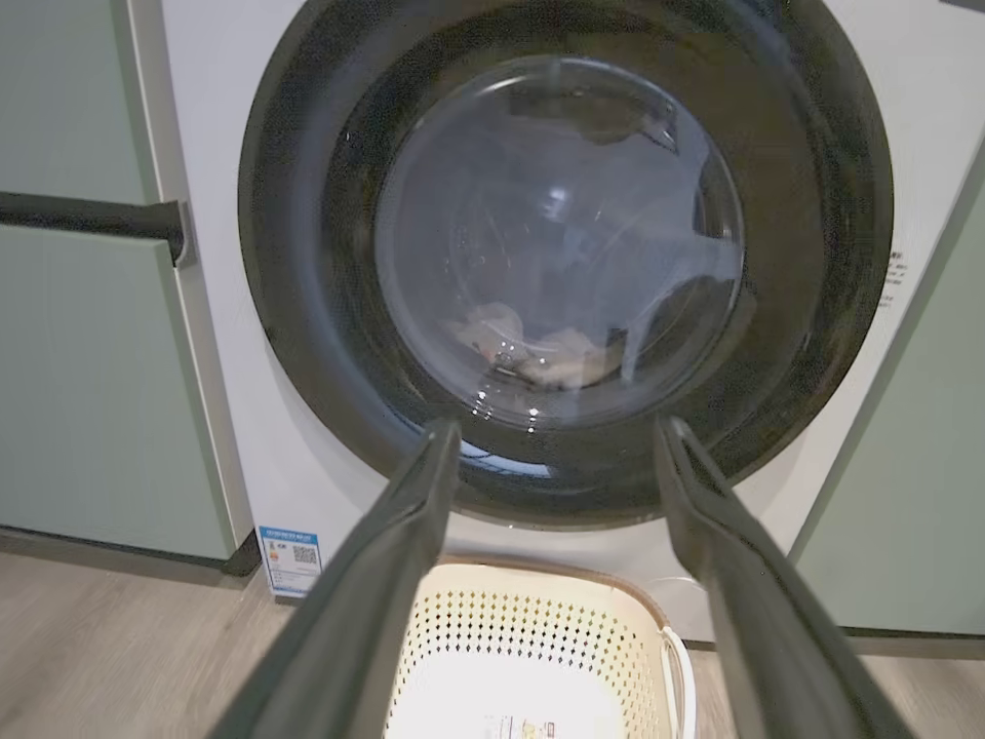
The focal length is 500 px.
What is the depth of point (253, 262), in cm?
35.7
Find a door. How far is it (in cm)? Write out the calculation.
Position in the image: (314, 309)
Opposite edges: (245, 264), (887, 264)
Span in the image = 887 − 245 = 642 px
Physical span ≈ 45.3 cm
Distance from the camera = focal length × physical span ÷ span in the image = 500 × 45.3 ÷ 642 = 35.3 cm
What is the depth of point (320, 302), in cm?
38.3
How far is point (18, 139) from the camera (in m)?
0.353
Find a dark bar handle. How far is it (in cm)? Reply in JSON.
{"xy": [38, 209], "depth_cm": 38.9}
